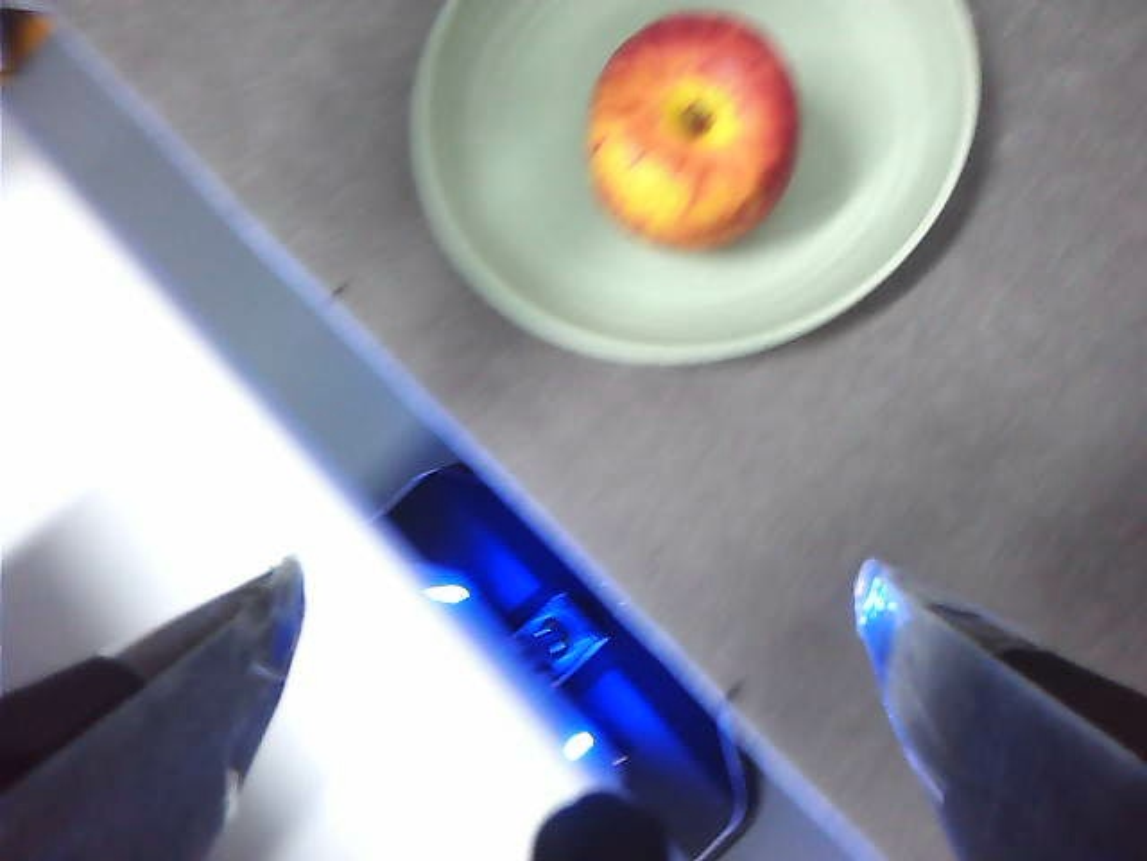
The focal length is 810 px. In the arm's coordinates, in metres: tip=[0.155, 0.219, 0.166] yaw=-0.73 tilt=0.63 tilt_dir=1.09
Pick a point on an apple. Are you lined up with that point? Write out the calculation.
Apple: pixel (694, 121)
Going straight down, the gripper lands at: (660, 605)
Error right in the picture ~ 0.016 m
Error up in the picture ~ 0.142 m
Picture right, in the arm's axes = (cos(yaw), sin(yaw)) = (cos(-0.73), sin(-0.73)) = (0.745, -0.667)
Picture up, in the arm's axes = (-sin(yaw), cos(yaw)) = (0.667, 0.745)
Move = error right * picture right + error up * picture up = 0.016 * (0.745, -0.667) + 0.142 * (0.667, 0.745) = (0.107, 0.095) m
New position = tip + move = (0.155, 0.219) + (0.107, 0.095) = (0.262, 0.314) m
Distance to move = sqrt(0.107**2 + 0.095**2) = 0.143 m
Lined up (within 0.02 m)? 0.143 >= 0.02, so no
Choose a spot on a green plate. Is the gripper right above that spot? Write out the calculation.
Green plate: pixel (886, 70)
Going straight down, the gripper lands at: (660, 605)
Error right in the picture ~ 0.085 m
Error up in the picture ~ 0.191 m
Picture right, in the arm's axes = (cos(yaw), sin(yaw)) = (cos(-0.73), sin(-0.73)) = (0.745, -0.667)
Picture up, in the arm's axes = (-sin(yaw), cos(yaw)) = (0.667, 0.745)
Move = error right * picture right + error up * picture up = 0.085 * (0.745, -0.667) + 0.191 * (0.667, 0.745) = (0.191, 0.086) m
New position = tip + move = (0.155, 0.219) + (0.191, 0.086) = (0.346, 0.305) m
Distance to move = sqrt(0.191**2 + 0.086**2) = 0.209 m
Lined up (within 0.02 m)? 0.209 >= 0.02, so no
